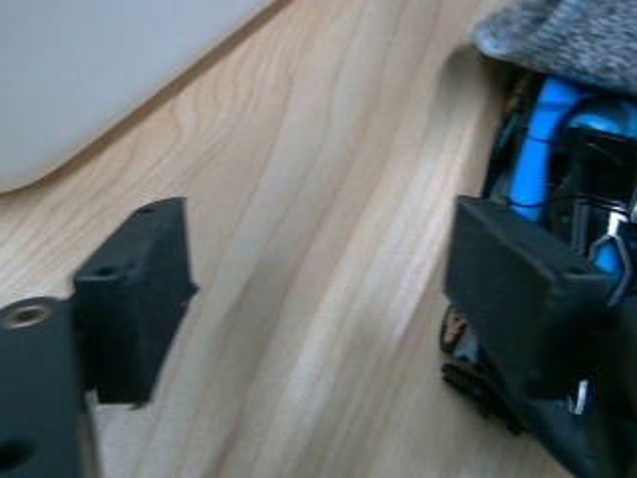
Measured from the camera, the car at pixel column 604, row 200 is 12.0 centimetres away.
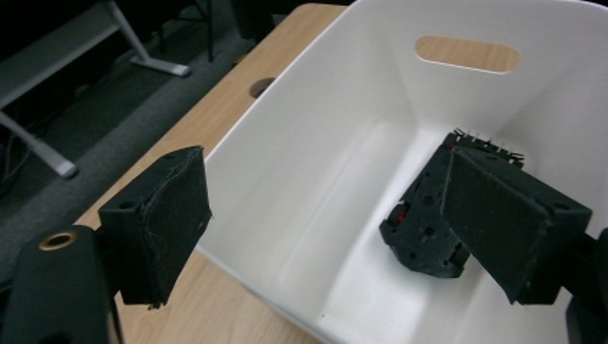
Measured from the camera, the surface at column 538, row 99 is 26.3 centimetres away.
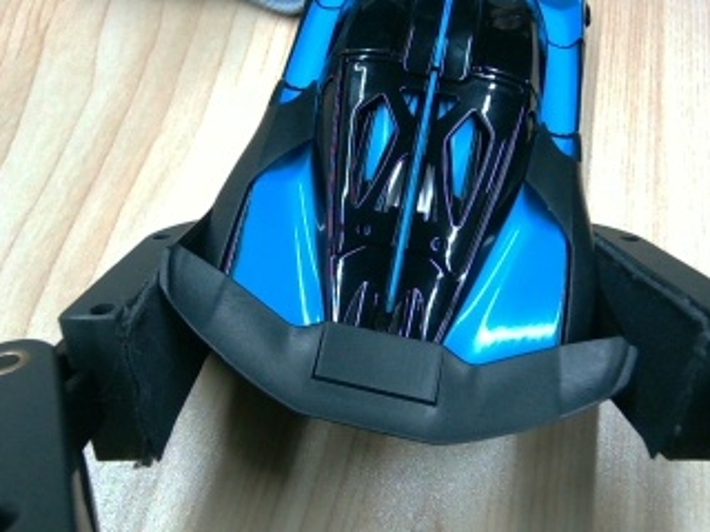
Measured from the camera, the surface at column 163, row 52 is 13.7 centimetres away.
